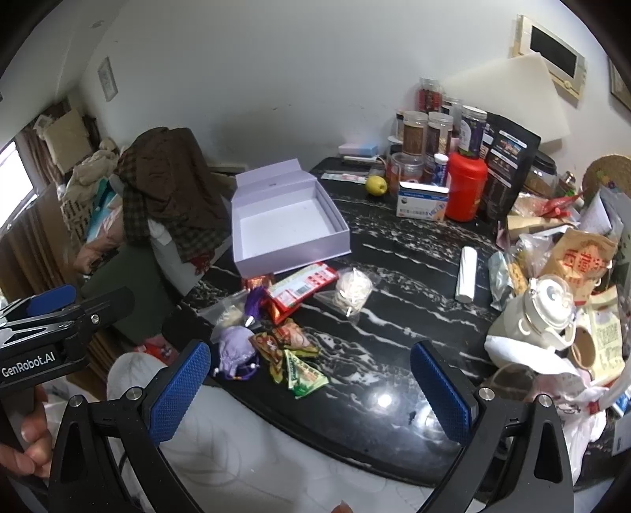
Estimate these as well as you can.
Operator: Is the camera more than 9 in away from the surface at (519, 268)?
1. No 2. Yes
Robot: 2. Yes
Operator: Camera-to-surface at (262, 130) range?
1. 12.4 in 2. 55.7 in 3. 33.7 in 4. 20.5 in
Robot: 3. 33.7 in
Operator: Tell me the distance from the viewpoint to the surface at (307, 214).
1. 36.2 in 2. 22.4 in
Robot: 2. 22.4 in
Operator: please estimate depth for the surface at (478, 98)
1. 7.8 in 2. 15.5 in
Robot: 2. 15.5 in
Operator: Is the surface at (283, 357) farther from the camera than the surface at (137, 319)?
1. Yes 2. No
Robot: 2. No
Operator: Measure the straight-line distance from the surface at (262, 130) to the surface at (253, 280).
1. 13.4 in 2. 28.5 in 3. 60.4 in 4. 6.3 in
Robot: 2. 28.5 in
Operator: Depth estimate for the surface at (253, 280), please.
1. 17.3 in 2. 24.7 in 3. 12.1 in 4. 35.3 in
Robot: 1. 17.3 in
